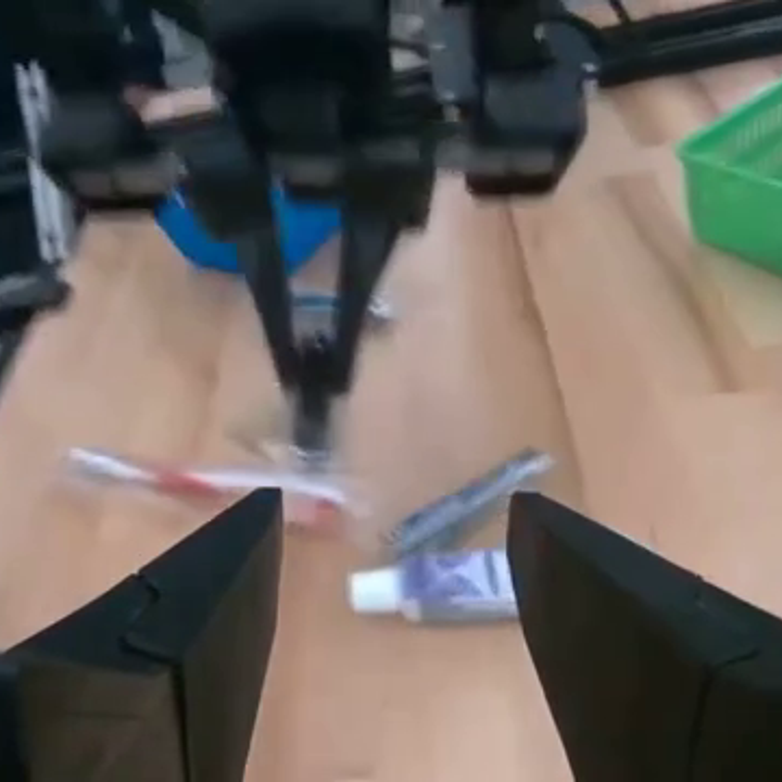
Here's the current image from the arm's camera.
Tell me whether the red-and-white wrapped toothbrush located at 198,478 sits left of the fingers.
Yes.
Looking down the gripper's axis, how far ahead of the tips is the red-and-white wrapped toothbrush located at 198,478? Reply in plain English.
The fingertips would come level with the red-and-white wrapped toothbrush located at 198,478 after a forward move of 217 mm.
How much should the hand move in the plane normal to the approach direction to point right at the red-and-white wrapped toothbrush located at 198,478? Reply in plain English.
The sideways and vertical offset from the gripper's axis to the red-and-white wrapped toothbrush located at 198,478 is 83 mm to the left and 106 mm down.
